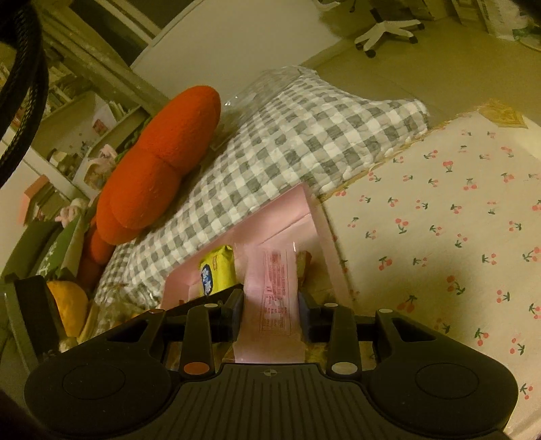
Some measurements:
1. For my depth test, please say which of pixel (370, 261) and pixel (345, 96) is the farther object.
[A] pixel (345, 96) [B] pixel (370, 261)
A
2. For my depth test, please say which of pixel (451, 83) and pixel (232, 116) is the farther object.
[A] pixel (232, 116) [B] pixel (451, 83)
B
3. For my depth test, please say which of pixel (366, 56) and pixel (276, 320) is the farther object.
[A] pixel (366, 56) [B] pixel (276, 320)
A
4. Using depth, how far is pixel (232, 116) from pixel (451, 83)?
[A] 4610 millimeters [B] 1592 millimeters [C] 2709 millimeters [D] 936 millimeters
D
